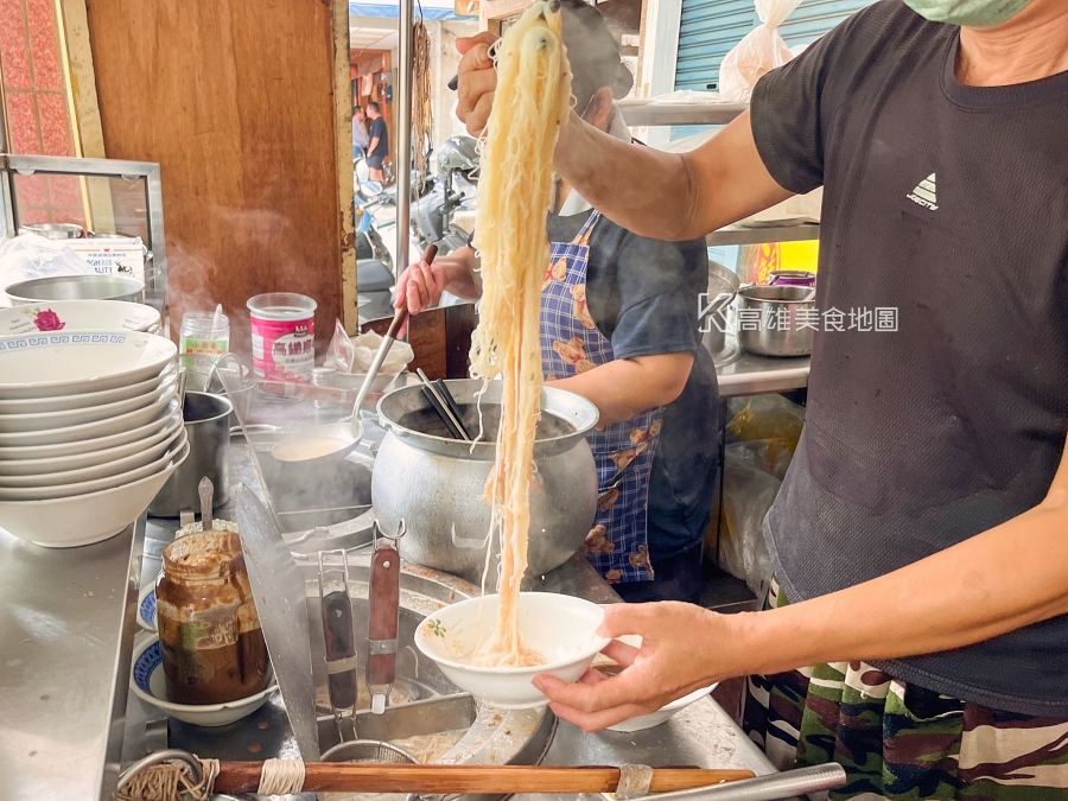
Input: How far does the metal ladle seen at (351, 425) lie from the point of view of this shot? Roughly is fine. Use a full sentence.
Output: The depth of the metal ladle seen at (351, 425) is 55 inches.
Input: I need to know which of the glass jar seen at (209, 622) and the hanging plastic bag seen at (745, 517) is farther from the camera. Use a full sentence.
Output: Given the glass jar seen at (209, 622) and the hanging plastic bag seen at (745, 517), the farther one from the lens is the hanging plastic bag.
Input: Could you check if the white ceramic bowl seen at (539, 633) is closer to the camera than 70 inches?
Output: yes
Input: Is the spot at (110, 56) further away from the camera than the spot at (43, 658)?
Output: yes
